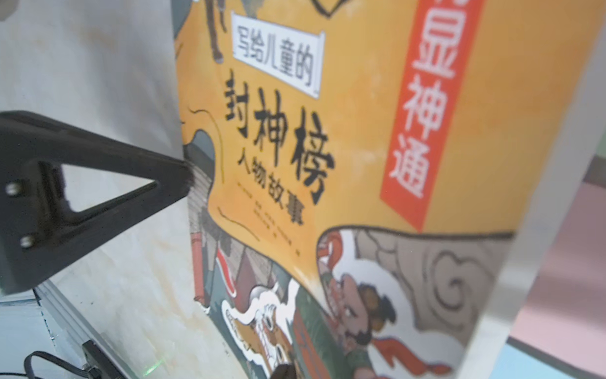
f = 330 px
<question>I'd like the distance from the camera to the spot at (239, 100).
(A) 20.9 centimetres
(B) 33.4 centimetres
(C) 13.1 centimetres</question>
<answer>(C)</answer>
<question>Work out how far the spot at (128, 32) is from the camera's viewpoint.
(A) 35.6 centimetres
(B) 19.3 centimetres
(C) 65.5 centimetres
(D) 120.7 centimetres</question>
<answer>(B)</answer>
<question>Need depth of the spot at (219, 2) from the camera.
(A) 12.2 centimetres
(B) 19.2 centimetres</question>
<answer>(A)</answer>
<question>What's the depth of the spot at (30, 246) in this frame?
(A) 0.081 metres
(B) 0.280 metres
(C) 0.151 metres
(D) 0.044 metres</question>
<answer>(C)</answer>
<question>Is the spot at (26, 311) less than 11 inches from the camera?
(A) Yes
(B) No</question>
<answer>(B)</answer>
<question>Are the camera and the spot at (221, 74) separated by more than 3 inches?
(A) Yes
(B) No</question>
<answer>(A)</answer>
